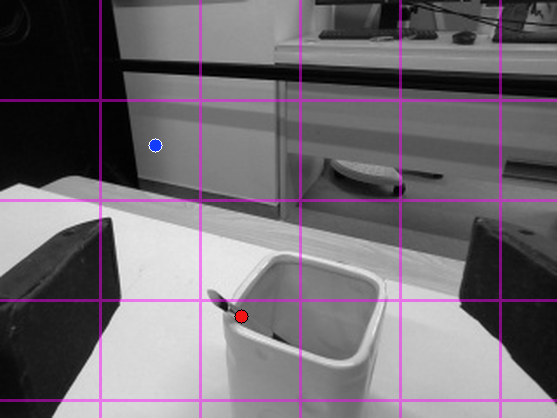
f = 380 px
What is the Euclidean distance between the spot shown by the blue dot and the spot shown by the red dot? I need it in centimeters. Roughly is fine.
178 centimeters
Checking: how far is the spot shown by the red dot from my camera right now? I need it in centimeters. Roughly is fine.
20 centimeters
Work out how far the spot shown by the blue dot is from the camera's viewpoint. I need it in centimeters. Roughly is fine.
184 centimeters
